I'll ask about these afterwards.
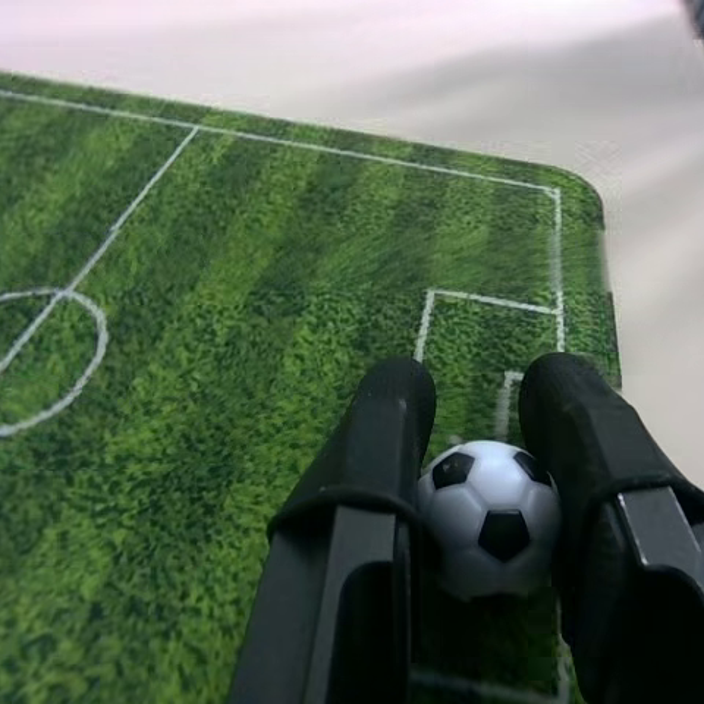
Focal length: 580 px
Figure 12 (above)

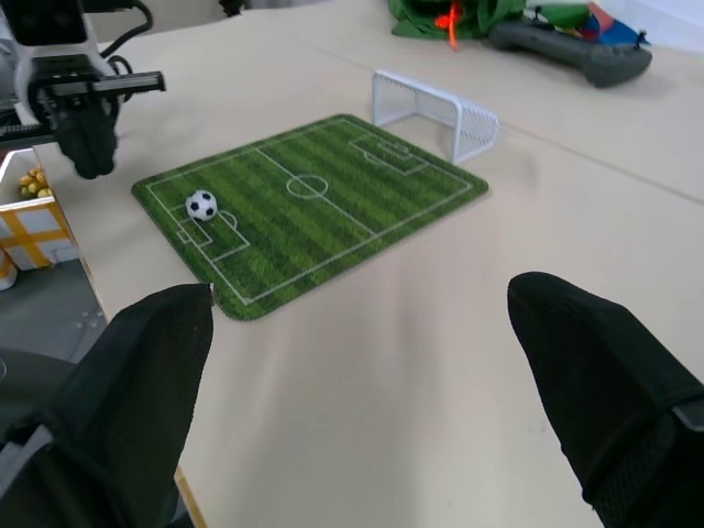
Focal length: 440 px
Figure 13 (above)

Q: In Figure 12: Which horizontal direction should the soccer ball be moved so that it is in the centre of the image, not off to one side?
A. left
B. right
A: A. left
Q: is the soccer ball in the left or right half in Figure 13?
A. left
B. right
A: A. left
